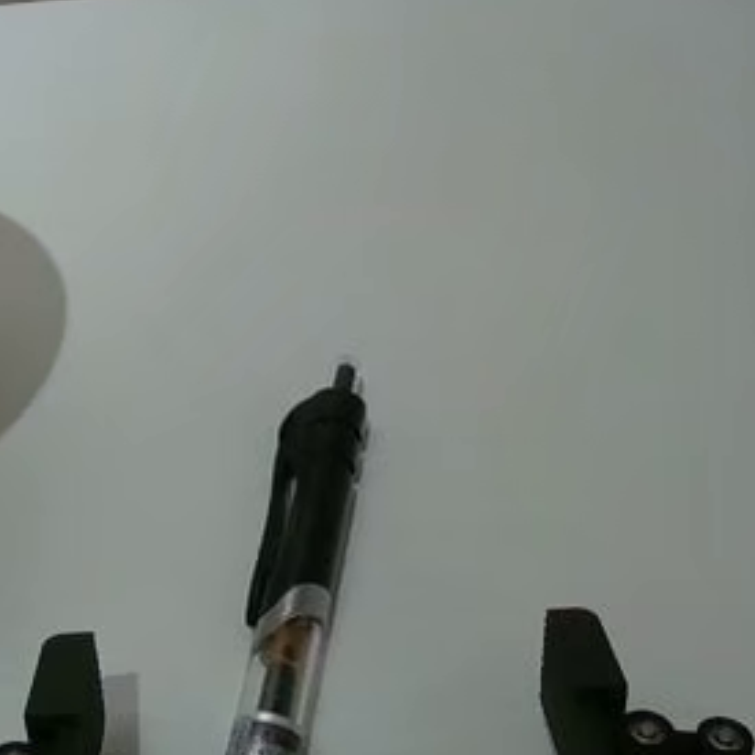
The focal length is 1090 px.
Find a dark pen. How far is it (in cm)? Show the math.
Pixel: (317, 465)
Endpoints: (253, 628), (326, 641)
Size in the image = sqrt((326 - 253)^2 + (641 - 628)^2) = 74 px
Actual size: about 1.4 cm
Depth = focal length * actual size / size in the image = 1090 * 1.4 / 74 = 20.6 cm
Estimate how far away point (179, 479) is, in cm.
23.4
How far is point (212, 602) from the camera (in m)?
0.216
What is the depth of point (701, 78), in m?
0.295
